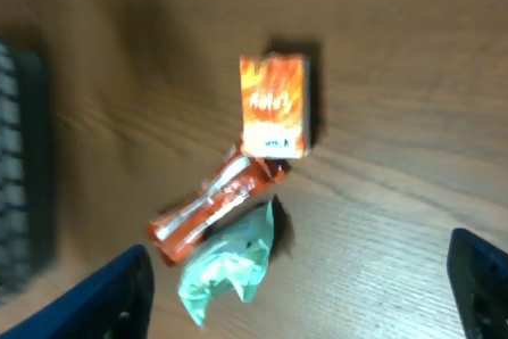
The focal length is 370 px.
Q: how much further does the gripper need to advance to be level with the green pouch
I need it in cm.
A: 14.9 centimetres or so.
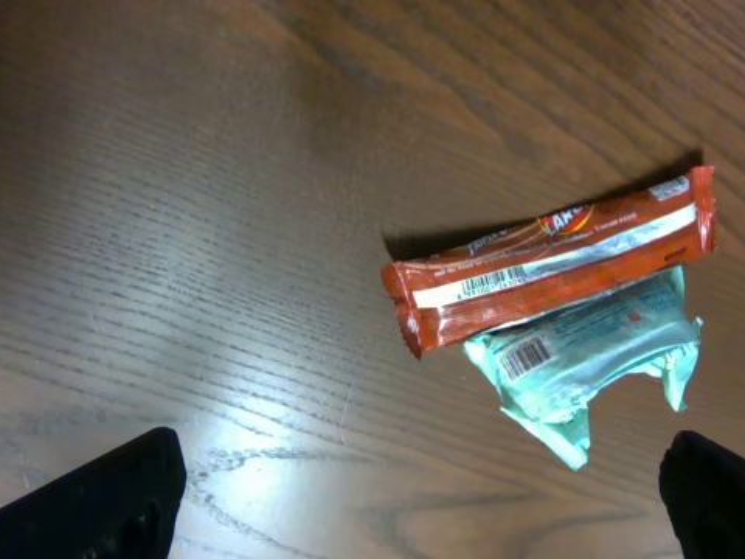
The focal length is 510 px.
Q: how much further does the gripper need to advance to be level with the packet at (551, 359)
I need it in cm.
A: 13.3 centimetres or so.
